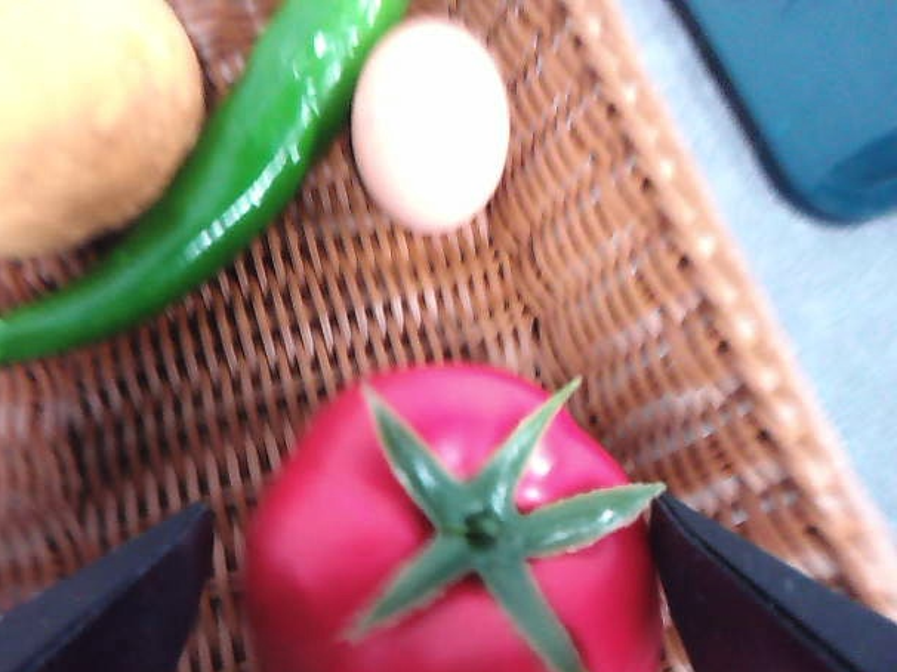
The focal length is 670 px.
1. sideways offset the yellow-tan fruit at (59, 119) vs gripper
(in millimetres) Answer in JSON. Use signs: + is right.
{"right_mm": -80}
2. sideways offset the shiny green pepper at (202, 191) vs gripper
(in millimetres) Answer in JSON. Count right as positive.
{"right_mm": -63}
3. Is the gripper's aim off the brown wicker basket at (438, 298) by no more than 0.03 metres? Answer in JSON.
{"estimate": true}
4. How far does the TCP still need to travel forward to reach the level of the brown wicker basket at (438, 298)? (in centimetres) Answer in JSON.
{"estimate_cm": 9.2}
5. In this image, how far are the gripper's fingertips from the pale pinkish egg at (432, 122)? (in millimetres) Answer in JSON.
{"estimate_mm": 105}
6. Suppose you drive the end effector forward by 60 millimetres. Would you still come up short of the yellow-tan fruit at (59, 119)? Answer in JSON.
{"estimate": false}
